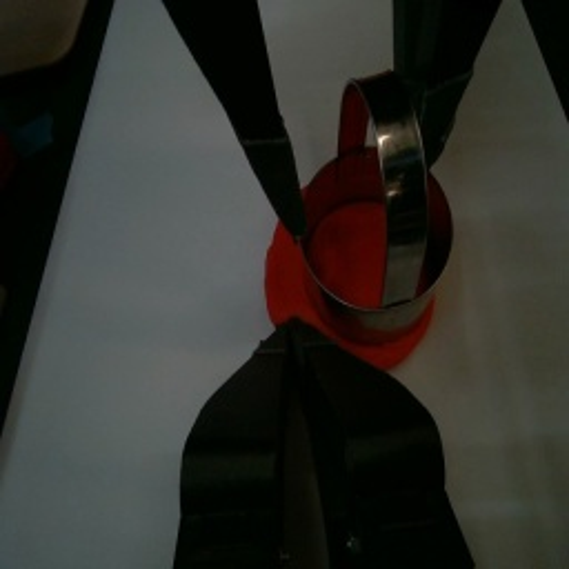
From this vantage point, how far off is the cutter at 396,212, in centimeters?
Somewhere near 9.1 centimeters.

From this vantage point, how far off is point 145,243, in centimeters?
Somewhere near 16.4 centimeters.

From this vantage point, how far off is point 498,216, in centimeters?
Somewhere near 14.7 centimeters.

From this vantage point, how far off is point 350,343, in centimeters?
Somewhere near 12.9 centimeters.

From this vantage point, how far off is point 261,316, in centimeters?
Somewhere near 14.6 centimeters.

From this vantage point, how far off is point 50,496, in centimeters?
Somewhere near 13.5 centimeters.

